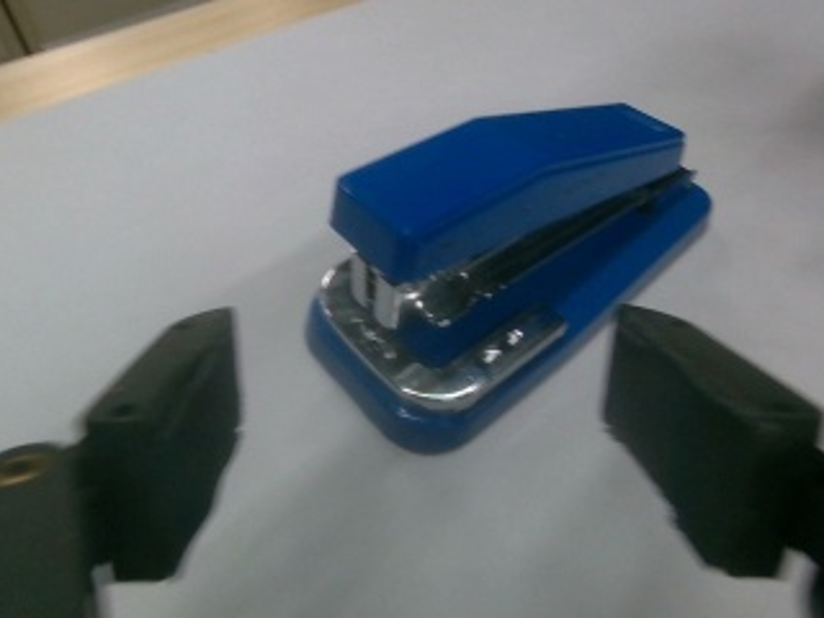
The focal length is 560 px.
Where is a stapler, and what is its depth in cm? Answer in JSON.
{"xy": [513, 222], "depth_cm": 12.0}
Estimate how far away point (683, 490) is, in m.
0.08
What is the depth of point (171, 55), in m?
0.31
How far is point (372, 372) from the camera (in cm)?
13.6
